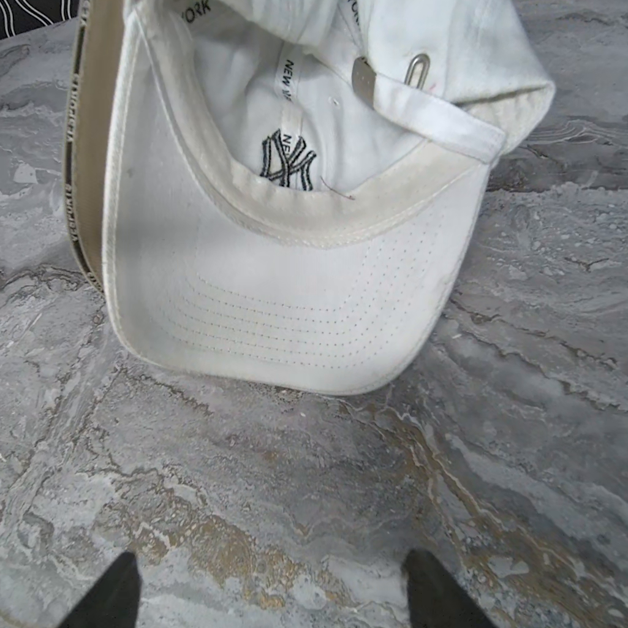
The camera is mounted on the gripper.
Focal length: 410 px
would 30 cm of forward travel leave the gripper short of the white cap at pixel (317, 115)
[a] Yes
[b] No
[b] No

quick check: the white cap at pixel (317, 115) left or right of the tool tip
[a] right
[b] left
[a] right

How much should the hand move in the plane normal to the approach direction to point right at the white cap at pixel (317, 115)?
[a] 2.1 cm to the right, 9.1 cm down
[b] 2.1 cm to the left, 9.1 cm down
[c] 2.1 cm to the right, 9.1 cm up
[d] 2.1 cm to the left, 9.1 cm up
[c] 2.1 cm to the right, 9.1 cm up

